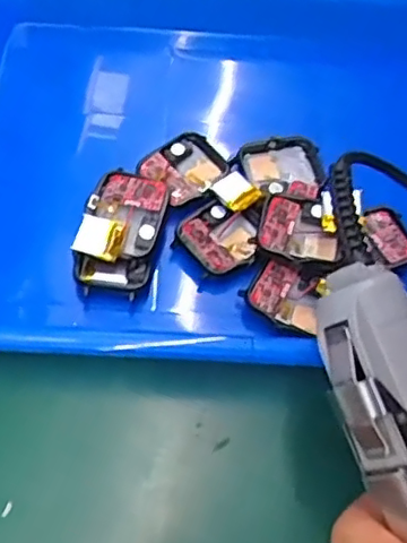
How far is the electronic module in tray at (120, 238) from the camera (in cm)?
32.4
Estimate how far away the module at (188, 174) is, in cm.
35.6
